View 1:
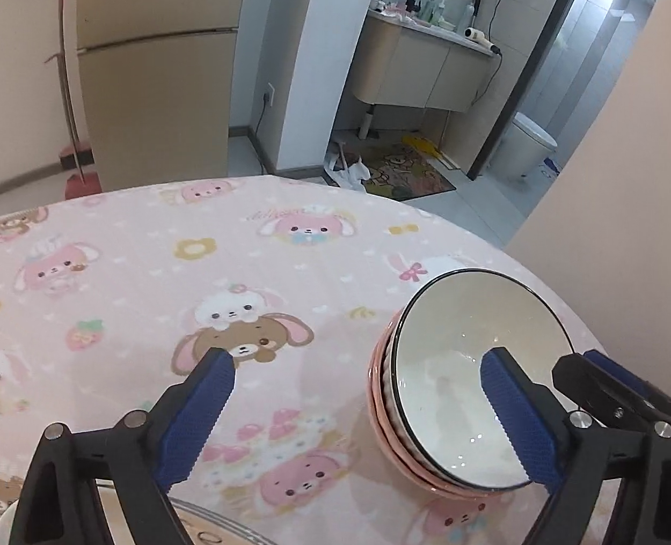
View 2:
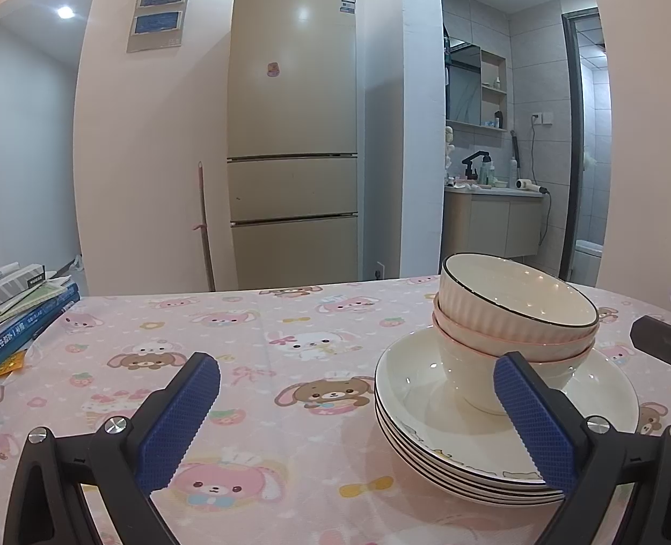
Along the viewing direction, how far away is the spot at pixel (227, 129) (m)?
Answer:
The depth of the spot at pixel (227, 129) is 1.113 m.
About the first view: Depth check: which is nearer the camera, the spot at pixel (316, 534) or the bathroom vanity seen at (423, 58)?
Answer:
Between the bathroom vanity seen at (423, 58) and the spot at pixel (316, 534), the nearer to the camera turns out to be the spot at pixel (316, 534).
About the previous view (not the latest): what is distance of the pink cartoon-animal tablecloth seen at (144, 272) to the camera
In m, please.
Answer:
The camera sees the pink cartoon-animal tablecloth seen at (144, 272) at a depth of 0.230 m.
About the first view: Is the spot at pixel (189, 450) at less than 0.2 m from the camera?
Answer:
Yep.
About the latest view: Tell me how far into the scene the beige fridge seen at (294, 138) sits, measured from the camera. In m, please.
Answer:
The scene depth at the beige fridge seen at (294, 138) is 1.196 m.
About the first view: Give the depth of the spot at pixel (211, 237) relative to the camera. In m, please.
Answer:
The spot at pixel (211, 237) is at a depth of 0.268 m.
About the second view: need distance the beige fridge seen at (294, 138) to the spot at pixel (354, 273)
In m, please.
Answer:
The vector from the beige fridge seen at (294, 138) to the spot at pixel (354, 273) has a length of 0.622 m.
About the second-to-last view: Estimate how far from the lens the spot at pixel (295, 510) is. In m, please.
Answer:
The spot at pixel (295, 510) has a depth from the camera of 0.154 m.
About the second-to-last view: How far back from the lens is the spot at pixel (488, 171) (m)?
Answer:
Seen from the camera, the spot at pixel (488, 171) lies at a depth of 2.140 m.
